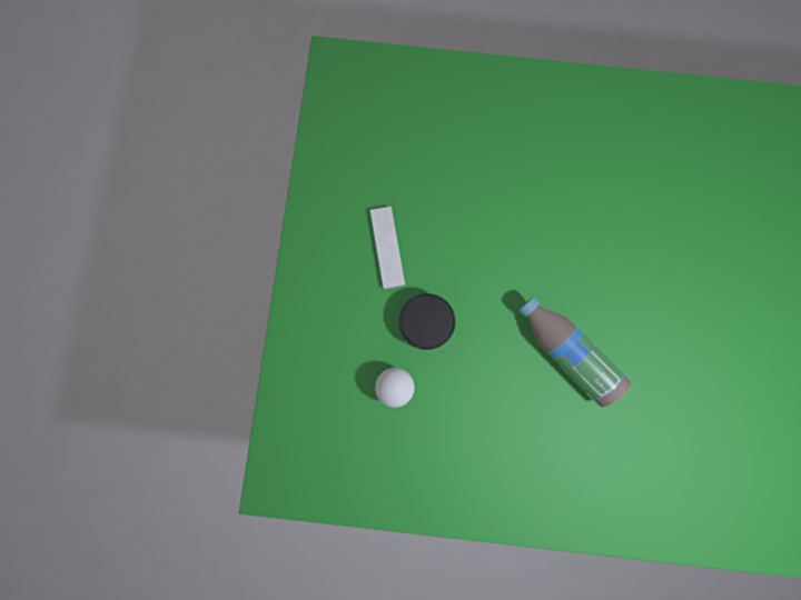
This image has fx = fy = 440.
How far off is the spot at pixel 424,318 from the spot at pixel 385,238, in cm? 14 cm
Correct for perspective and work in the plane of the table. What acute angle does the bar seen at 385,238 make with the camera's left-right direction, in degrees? 80 deg
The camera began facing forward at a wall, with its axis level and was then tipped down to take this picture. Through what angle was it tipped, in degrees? 82 deg
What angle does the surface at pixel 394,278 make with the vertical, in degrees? 90 deg
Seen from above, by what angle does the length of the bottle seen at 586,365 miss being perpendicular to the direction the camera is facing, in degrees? 47 deg
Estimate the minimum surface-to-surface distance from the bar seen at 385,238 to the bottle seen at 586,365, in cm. 18 cm
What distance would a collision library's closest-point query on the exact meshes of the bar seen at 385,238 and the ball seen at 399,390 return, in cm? 12 cm
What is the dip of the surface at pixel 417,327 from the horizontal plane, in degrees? 0 deg
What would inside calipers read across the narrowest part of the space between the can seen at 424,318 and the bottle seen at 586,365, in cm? 10 cm
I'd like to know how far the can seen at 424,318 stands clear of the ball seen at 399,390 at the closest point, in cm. 4 cm
